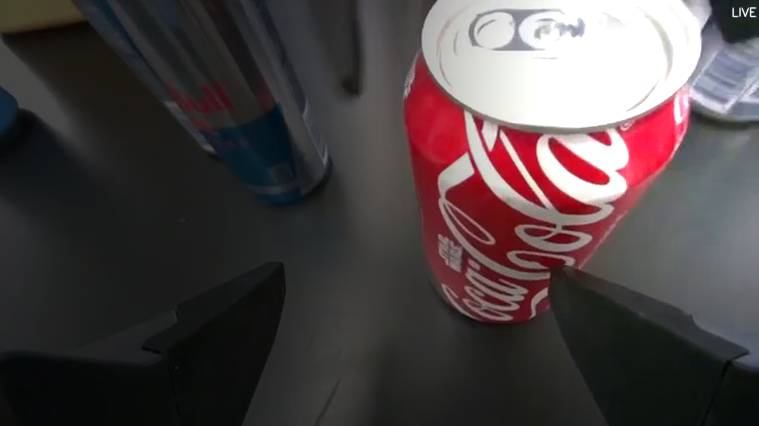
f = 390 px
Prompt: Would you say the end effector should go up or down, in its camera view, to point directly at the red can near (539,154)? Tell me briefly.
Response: Looks like up.

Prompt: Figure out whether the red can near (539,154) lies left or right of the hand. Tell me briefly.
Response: Should be right.

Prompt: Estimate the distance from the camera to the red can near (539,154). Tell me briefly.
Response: Its depth is about 74 millimetres.

